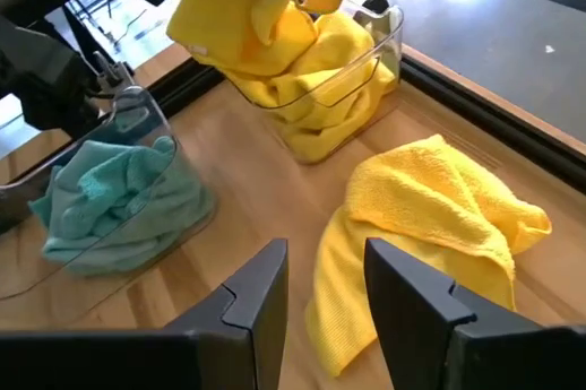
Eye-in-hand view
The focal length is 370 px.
breadth of the teal microfiber towel at (127, 199) ... 175 millimetres.
the teal microfiber towel at (127, 199) distance from viewpoint ... 371 millimetres.
the yellow towel at (429, 202) depth value ... 320 millimetres.
